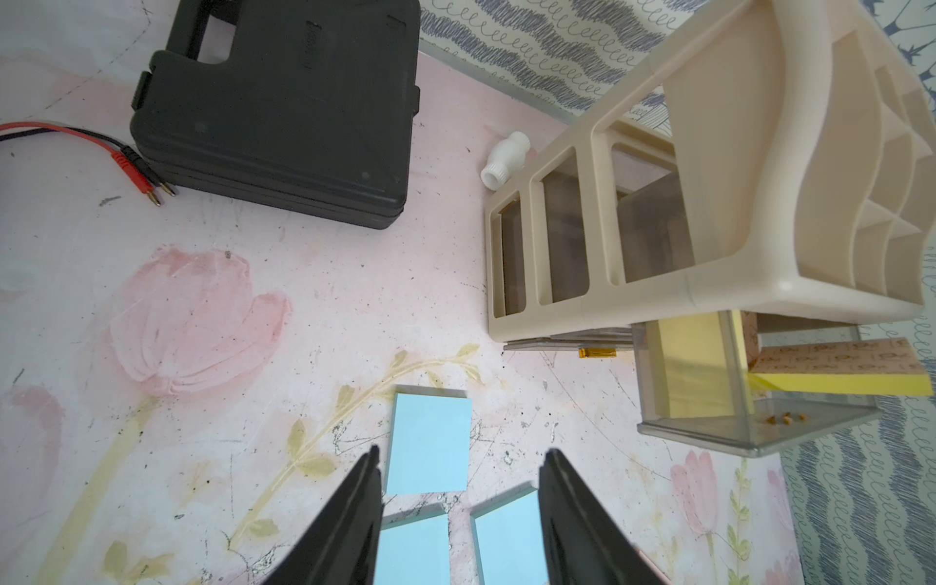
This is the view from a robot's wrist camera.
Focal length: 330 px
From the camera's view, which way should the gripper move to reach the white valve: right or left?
right

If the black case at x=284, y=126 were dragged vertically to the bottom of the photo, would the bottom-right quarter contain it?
no

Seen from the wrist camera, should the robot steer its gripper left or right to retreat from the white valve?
left

